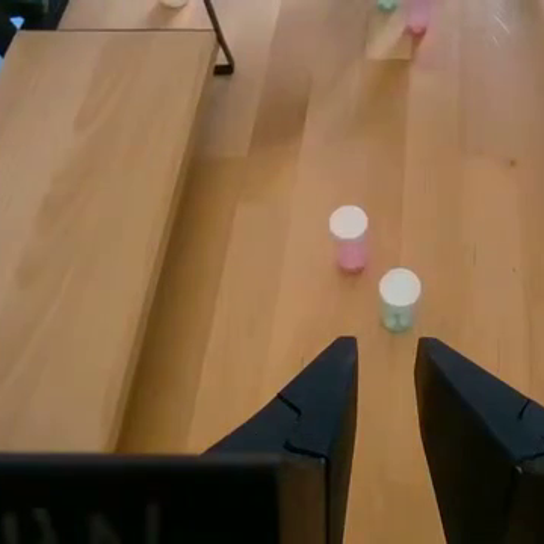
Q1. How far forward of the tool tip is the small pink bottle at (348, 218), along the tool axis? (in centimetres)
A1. 23.4 cm

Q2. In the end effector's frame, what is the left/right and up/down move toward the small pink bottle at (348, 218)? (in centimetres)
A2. 0.8 cm left and 2.2 cm down

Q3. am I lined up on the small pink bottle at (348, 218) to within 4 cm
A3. yes

